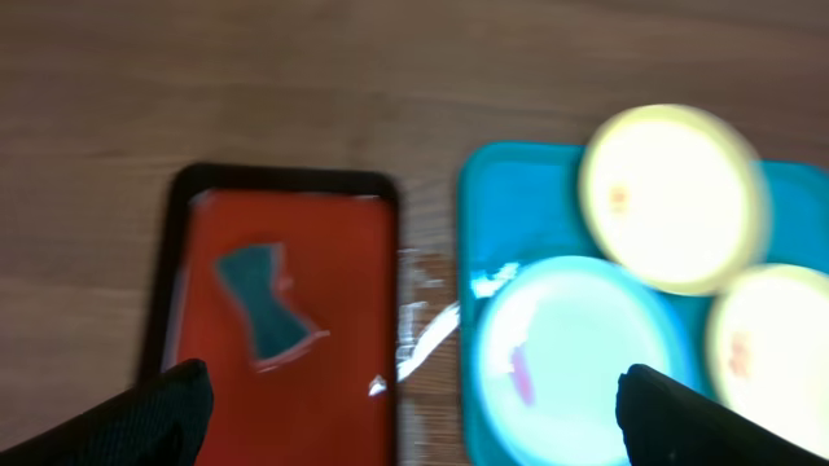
Q: In which direction and by how much should the end effector translate sideways to align with the plate at 671,185? Roughly is fine.
A: Right 26 cm
Q: How deep is the plate at 671,185 relative to the fingertips, in the gripper's pointing direction? Roughly is fine.
A: 33 cm
